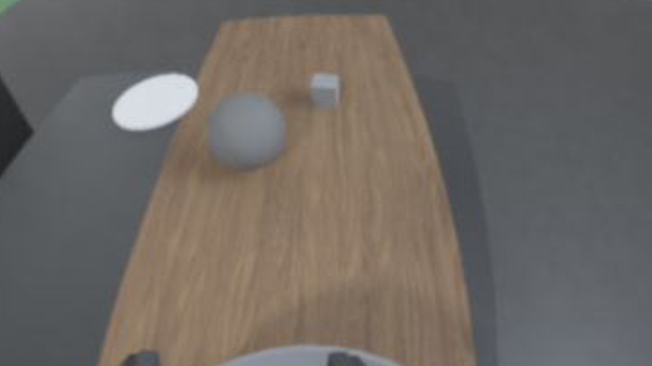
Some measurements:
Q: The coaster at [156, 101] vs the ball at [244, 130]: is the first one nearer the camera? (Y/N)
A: N
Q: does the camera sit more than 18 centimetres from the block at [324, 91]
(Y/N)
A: Y
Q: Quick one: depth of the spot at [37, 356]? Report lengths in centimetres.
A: 19.9 centimetres
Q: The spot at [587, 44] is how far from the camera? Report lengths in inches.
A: 78.9 inches
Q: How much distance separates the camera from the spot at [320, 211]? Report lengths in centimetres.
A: 29.6 centimetres
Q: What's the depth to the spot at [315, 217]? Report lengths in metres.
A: 0.292 metres
